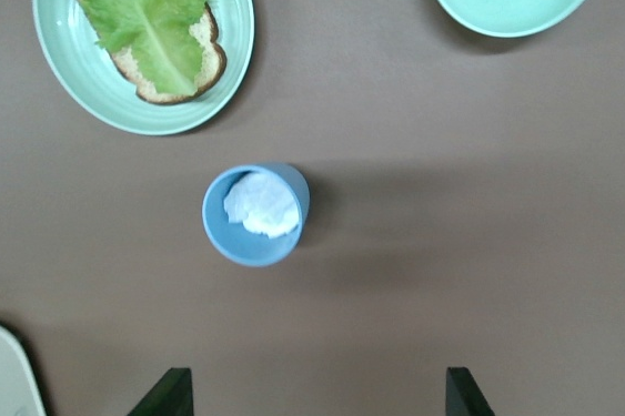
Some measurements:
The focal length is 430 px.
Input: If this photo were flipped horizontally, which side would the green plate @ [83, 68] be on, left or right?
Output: Right
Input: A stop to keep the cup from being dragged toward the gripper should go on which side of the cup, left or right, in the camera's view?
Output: Right
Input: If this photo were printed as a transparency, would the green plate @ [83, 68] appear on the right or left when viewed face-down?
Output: Right
